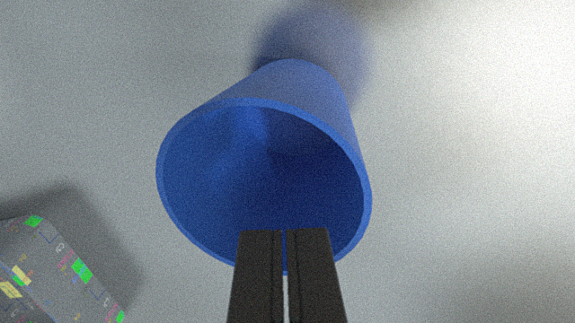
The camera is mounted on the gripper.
I need to know which is nearer the camera, the tray at (48, 278) or the cup at (267, 162). the cup
Find the distance between pixel (13, 241) and the camera. approx. 0.284 m
Need the closer of pixel (546, 94) and pixel (5, 99) to the camera. pixel (546, 94)
Quick sanity check: pixel (0, 75) more than 0.6 m out from the camera? no
So how far away from us is pixel (268, 114) in this picture? approx. 0.219 m
What distance is pixel (383, 212) from the camera at? approx. 0.246 m
